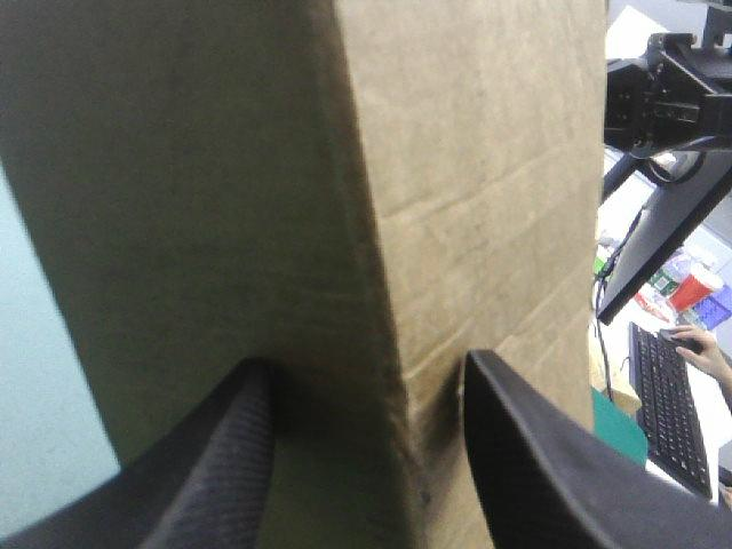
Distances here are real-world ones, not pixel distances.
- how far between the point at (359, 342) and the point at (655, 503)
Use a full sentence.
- The distance from the point at (359, 342) to the point at (655, 503) is 5 cm.
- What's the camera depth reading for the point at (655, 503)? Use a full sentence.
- From where the picture was taken, the point at (655, 503) is about 6 cm away.
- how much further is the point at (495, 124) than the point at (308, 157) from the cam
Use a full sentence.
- Relative to the camera, the point at (495, 124) is deeper than the point at (308, 157) by 4 cm.
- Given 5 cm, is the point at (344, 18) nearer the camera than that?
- no
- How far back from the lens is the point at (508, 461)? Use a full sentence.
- Looking through the camera, the point at (508, 461) is about 9 cm away.
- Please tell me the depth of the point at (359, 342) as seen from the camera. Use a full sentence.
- The depth of the point at (359, 342) is 10 cm.
